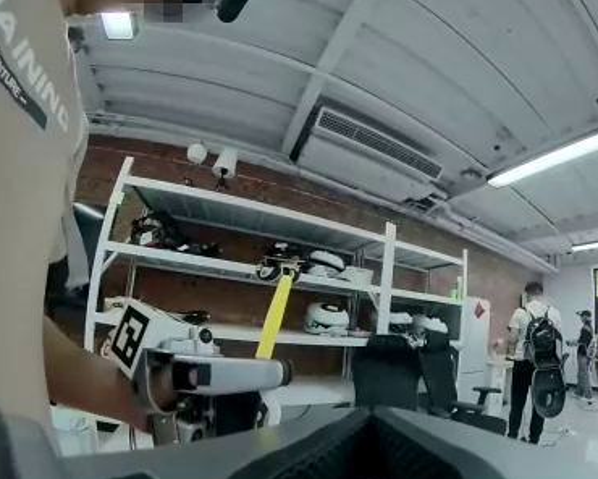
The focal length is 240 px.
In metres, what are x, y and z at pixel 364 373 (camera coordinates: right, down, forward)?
(0.420, 0.932, 1.500)

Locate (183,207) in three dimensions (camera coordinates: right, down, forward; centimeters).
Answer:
(-88.8, -25.4, 194.1)

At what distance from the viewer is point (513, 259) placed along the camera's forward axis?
10.878 ft

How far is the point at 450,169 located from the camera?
7.798 feet

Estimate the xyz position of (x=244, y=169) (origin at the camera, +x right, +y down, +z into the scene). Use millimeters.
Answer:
(-538, -685, 2503)

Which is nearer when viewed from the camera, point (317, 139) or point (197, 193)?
point (197, 193)

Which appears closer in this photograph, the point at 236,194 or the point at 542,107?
the point at 542,107

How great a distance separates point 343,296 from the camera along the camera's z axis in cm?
235.2

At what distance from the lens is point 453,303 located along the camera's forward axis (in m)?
1.927

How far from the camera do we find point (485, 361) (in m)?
1.915

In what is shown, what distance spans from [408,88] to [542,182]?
6.334ft

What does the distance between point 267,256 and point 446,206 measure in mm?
2073

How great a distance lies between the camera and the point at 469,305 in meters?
2.028

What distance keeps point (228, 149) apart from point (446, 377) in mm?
2415

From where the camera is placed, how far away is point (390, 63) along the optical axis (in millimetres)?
1531

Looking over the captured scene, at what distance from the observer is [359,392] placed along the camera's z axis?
1.406 metres

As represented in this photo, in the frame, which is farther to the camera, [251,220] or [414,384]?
[251,220]

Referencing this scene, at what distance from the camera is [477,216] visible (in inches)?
120.81

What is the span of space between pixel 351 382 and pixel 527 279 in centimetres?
426.4

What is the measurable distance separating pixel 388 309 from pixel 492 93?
6.202 ft

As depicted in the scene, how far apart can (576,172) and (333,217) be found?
2703mm
